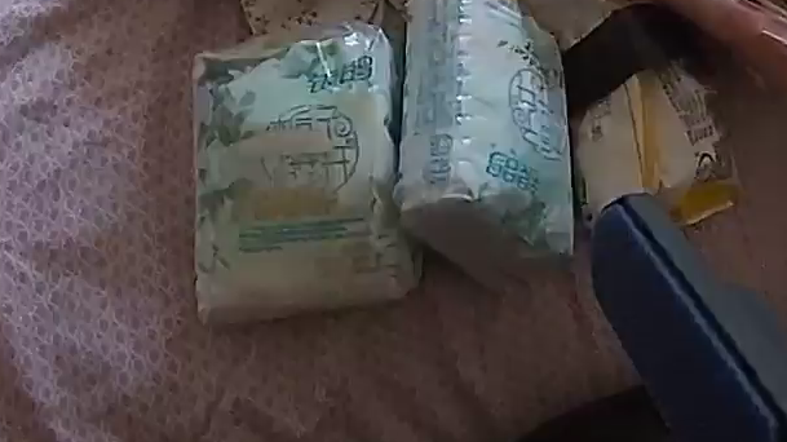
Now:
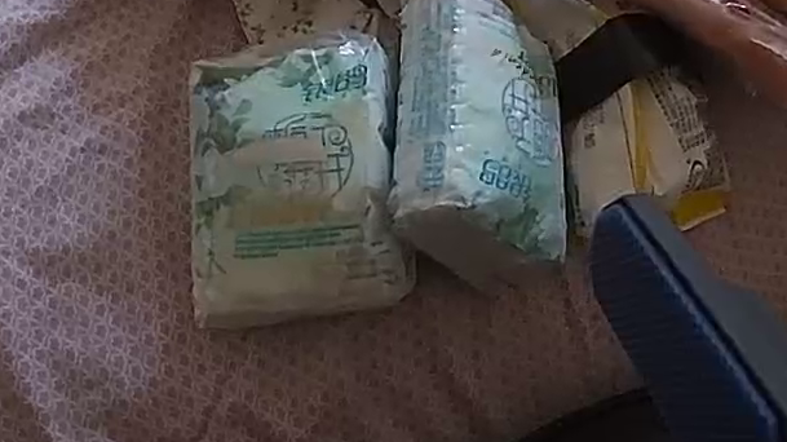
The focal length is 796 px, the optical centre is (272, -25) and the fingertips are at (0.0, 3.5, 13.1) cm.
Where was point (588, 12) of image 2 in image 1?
[595, 2]
